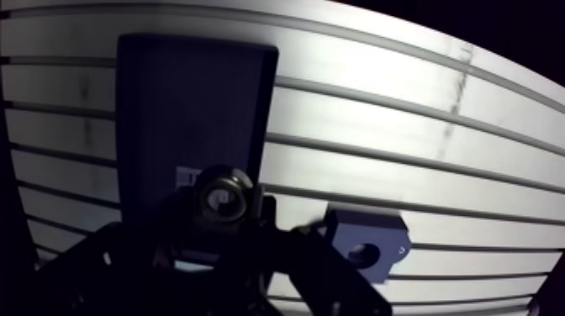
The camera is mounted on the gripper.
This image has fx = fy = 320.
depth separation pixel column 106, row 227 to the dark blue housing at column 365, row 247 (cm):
19.8
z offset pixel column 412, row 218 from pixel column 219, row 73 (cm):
6.9
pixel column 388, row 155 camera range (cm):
29.2
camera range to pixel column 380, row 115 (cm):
27.0
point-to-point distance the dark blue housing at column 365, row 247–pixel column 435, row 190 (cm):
9.4
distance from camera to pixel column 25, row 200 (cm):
31.0
